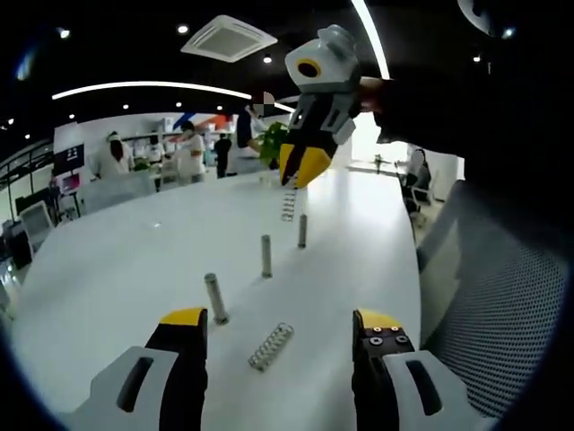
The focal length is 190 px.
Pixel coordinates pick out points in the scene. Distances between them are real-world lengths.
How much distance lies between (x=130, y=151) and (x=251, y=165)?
368.8 centimetres

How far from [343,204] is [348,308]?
0.485m

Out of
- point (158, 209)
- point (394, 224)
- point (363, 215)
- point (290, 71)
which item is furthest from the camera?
point (158, 209)

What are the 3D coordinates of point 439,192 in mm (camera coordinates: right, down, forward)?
(3587, -698, 3335)

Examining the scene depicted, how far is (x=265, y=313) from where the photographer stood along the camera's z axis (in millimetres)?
188

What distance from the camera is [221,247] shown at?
333 mm

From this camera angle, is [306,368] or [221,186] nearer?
[306,368]

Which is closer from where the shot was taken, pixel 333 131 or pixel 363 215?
pixel 333 131

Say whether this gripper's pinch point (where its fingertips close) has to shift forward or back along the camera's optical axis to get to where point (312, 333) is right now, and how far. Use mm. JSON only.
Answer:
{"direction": "forward", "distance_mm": 47}

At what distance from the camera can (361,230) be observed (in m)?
0.409

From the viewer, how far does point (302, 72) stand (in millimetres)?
163

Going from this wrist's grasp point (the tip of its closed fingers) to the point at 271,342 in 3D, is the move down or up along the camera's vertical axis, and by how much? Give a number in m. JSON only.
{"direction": "down", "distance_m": 0.053}

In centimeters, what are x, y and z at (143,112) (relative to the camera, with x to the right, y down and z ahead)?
(-335.3, -259.5, 297.9)

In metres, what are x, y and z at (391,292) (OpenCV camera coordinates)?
(0.139, 0.092, 0.210)

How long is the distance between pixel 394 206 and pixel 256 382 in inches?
27.32

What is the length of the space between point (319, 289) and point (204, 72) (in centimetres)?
433.4

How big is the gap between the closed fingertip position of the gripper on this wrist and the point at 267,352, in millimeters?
65

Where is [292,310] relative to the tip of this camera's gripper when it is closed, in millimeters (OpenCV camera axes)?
(4, 38, 79)

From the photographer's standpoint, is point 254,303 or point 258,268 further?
point 258,268

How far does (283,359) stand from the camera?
134 millimetres

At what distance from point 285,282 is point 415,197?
12.251ft

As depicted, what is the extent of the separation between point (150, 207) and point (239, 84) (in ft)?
14.277

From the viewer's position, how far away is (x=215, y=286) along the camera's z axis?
0.513 ft

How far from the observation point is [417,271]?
24.6 centimetres

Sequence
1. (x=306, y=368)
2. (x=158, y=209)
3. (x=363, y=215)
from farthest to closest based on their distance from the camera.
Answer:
1. (x=158, y=209)
2. (x=363, y=215)
3. (x=306, y=368)

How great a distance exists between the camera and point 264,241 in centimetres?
23.6

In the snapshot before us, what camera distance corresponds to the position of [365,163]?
4.019m
